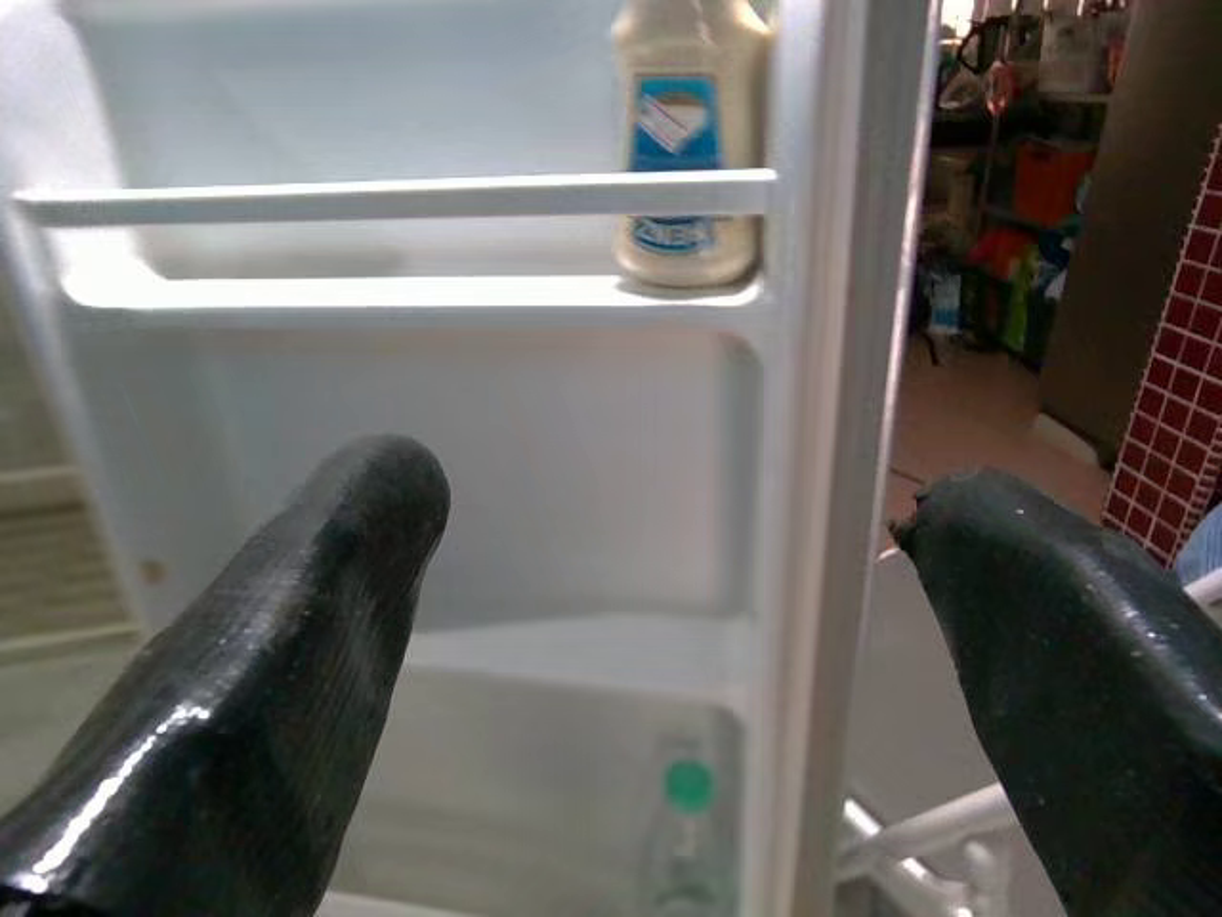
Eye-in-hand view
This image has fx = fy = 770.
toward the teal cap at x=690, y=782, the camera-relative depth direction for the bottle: farther
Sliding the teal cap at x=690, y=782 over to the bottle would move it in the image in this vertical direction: up.
